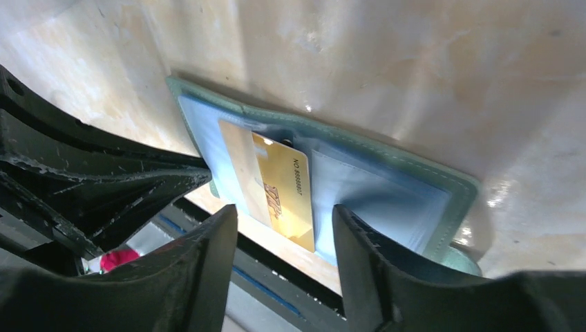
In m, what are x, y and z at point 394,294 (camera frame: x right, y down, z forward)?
(0.020, 0.026, 0.060)

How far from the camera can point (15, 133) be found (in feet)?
0.351

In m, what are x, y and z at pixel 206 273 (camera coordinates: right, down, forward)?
(-0.025, 0.030, 0.086)

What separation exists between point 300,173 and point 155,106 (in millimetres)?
127

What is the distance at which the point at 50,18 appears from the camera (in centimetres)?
21.2

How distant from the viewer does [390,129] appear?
0.355ft

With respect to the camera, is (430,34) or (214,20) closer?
(430,34)

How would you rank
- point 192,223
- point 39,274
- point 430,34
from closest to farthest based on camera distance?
point 39,274 < point 430,34 < point 192,223

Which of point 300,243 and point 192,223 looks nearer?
point 300,243

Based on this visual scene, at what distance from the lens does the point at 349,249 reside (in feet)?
0.342

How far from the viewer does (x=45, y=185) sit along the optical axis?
0.127 m

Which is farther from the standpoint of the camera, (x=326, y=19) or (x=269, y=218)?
(x=269, y=218)

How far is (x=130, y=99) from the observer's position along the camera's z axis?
8.82 inches

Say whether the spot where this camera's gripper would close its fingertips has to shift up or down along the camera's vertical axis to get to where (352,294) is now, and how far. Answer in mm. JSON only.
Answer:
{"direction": "down", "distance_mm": 22}

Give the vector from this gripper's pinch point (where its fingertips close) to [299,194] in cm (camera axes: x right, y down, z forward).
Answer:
(0.7, -0.7, 0.5)

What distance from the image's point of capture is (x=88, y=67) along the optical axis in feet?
0.753

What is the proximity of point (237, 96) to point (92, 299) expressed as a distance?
118 mm

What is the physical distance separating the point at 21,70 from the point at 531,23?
48.0 centimetres

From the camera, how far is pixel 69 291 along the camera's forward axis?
38mm

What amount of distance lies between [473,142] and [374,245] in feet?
0.148

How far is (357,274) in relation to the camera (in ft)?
0.299

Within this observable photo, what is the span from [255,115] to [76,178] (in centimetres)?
8.2

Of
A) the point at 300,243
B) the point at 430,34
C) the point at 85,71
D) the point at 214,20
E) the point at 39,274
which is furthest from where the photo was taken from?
the point at 85,71

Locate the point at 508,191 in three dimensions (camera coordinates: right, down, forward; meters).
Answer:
(0.071, 0.008, 0.097)

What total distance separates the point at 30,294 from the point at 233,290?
0.432 meters

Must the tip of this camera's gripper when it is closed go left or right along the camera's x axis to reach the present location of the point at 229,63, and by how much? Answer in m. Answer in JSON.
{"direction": "left", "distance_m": 0.025}

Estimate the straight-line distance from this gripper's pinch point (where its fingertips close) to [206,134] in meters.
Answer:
0.064
